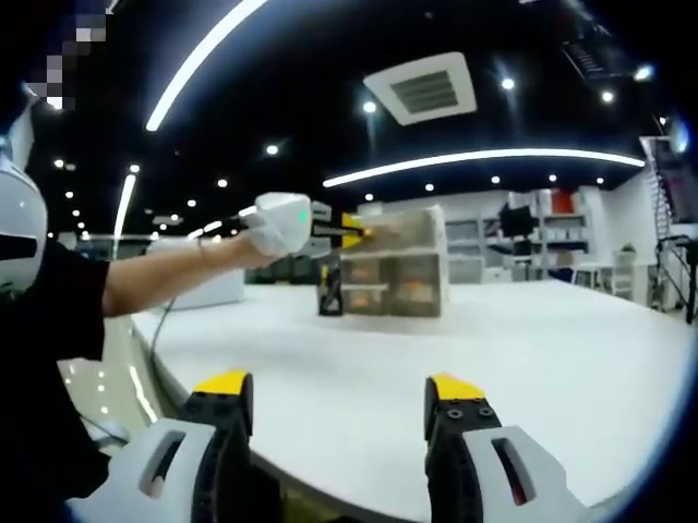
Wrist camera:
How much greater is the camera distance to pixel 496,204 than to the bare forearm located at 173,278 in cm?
by 399.7 cm
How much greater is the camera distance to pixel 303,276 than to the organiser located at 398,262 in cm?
by 542.6 cm
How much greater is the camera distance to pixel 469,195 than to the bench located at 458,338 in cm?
by 433.0 cm
